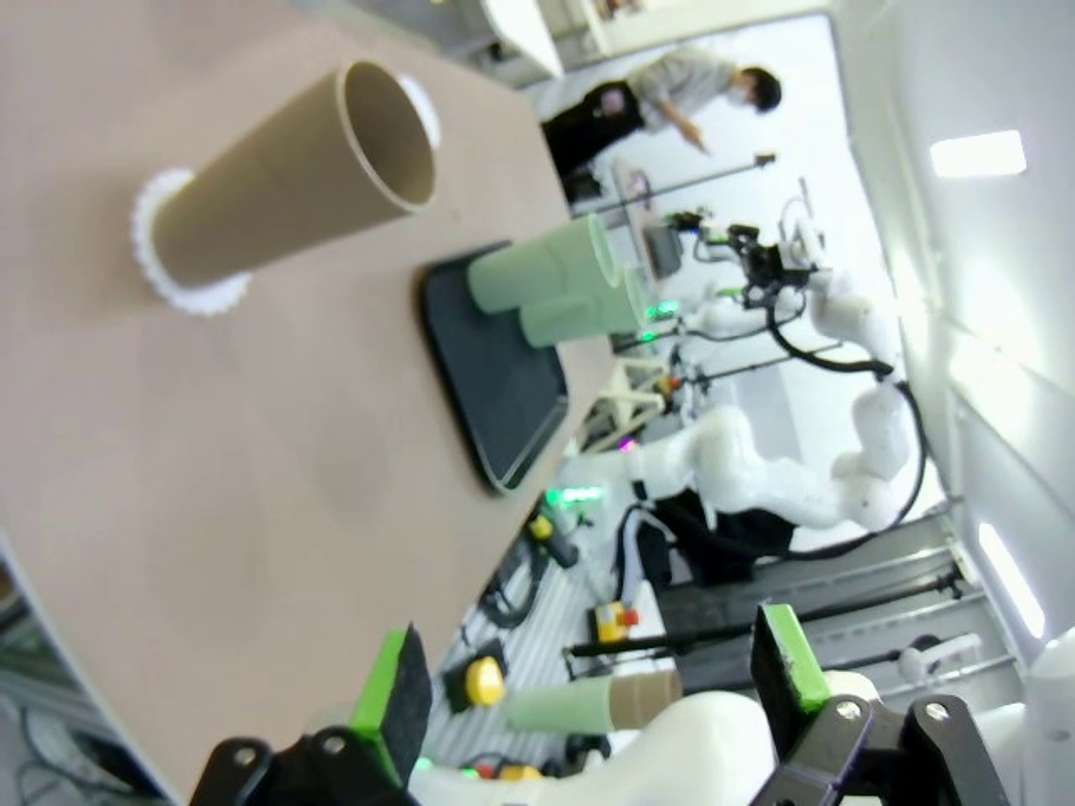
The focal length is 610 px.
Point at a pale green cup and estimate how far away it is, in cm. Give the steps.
Pixel: (568, 261)
Edges: (531, 239), (551, 300)
Size in the image = sqrt((551 - 531)^2 + (300 - 239)^2) = 64 px
Physical size ≈ 7.1 cm
Distance from the camera = focal length * physical size / size in the image = 610 * 7.1 / 64 = 67.7 cm
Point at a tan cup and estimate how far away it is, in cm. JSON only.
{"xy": [341, 163], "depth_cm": 24.6}
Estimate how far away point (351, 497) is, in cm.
43.6
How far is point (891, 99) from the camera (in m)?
3.058
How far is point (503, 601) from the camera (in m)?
0.906
